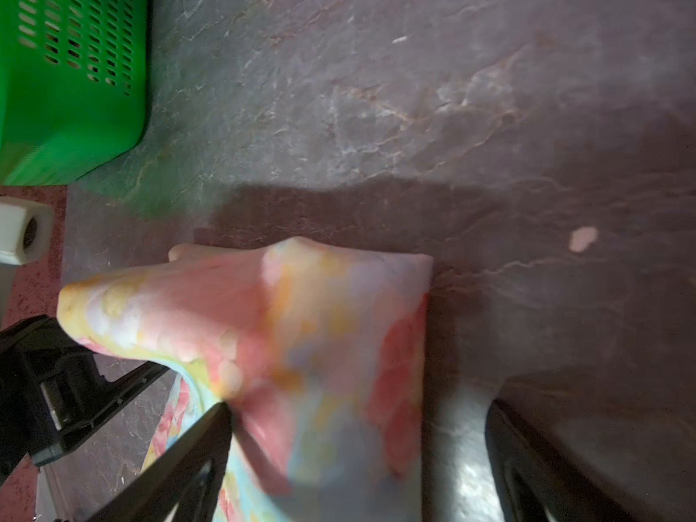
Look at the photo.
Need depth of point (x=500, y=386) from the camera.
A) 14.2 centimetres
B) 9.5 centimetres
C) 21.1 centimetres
B)
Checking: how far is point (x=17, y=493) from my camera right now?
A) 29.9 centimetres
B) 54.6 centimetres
B)
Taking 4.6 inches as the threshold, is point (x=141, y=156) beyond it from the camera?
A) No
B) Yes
B)
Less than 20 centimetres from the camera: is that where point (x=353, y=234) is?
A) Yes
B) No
A)
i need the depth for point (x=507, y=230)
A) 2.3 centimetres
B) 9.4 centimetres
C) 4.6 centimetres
B)
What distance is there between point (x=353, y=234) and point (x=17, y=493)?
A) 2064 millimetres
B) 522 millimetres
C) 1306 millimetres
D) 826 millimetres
D)
